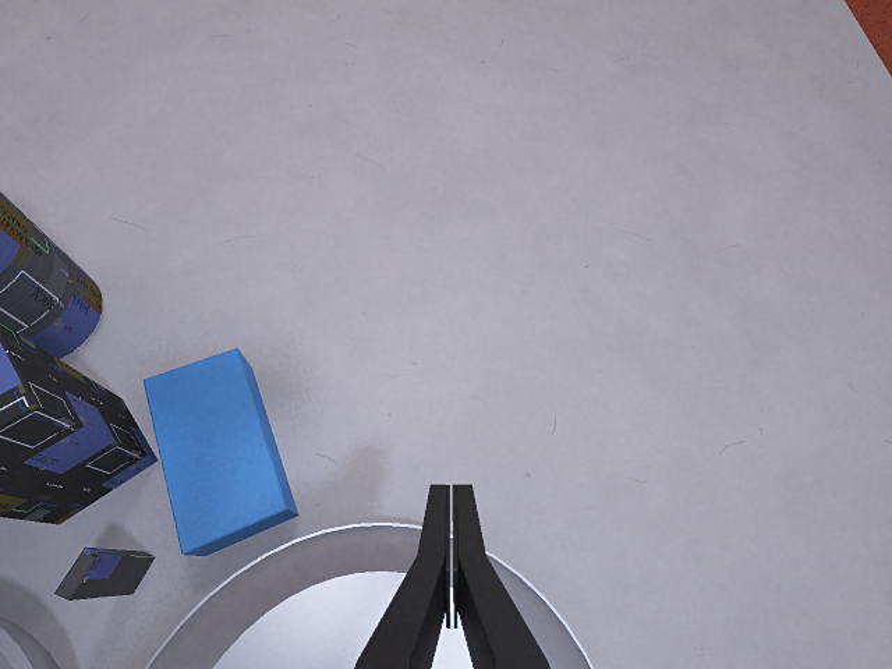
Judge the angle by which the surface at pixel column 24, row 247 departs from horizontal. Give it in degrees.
90 degrees.
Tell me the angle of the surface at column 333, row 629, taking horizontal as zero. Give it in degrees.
0 degrees.
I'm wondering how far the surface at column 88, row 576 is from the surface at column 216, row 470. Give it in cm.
5.9 cm.
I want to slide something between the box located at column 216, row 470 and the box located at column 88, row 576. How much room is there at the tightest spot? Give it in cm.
2.1 cm.
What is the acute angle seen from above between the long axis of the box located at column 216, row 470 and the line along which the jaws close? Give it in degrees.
66 degrees.
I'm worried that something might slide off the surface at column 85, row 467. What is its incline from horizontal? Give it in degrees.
90 degrees.
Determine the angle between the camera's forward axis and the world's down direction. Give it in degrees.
26 degrees.
